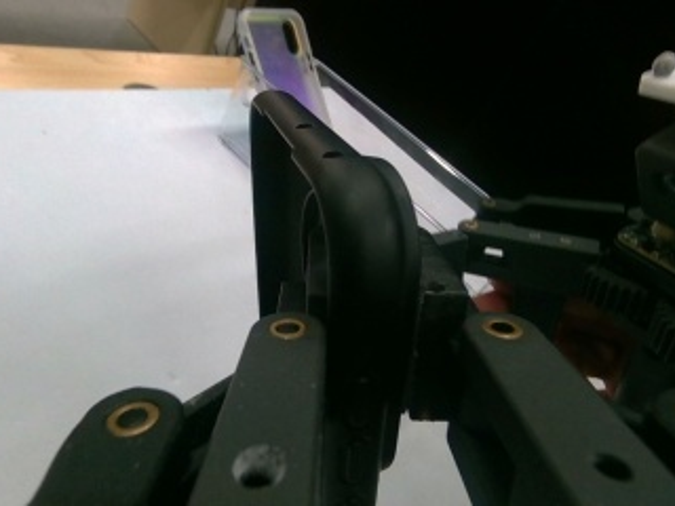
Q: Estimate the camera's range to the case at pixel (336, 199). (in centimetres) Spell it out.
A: Eight centimetres.
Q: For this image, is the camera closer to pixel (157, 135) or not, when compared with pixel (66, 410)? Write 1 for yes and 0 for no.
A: 0
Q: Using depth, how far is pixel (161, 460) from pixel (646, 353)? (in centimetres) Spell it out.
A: Fourteen centimetres.
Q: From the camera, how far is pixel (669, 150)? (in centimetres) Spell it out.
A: Fourteen centimetres.
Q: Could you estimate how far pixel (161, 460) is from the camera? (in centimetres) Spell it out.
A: Five centimetres.
